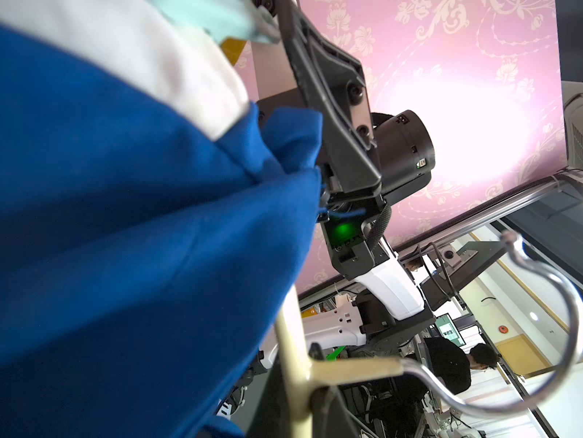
camera to the spot at pixel x=409, y=312 distance pls
[cm]
The camera is separated from the spot at pixel x=409, y=312 by 39.2 cm.
Estimate the distance between the camera and the spot at pixel x=305, y=422. [cm]
The spot at pixel x=305, y=422 lies at roughly 7.0 cm from the camera.
What's the camera's distance to the spot at pixel x=392, y=140? [cm]
The estimated depth of the spot at pixel x=392, y=140 from the camera is 20.5 cm.
Say the depth of the spot at pixel x=518, y=83. [cm]
The camera sees the spot at pixel x=518, y=83 at a depth of 53.3 cm.
